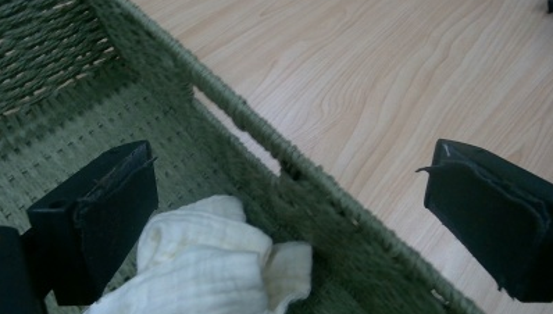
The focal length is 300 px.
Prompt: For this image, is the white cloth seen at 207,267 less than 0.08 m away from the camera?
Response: No.

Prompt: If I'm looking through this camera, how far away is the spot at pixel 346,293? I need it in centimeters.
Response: Roughly 20.9 cm.

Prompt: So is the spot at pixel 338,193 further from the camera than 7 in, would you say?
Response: No.

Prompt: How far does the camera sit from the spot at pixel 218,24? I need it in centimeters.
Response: 34.2 cm or so.

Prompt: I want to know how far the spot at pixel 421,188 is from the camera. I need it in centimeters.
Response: About 25.5 cm.

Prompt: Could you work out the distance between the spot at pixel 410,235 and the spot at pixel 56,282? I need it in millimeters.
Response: Best guess: 232 mm.

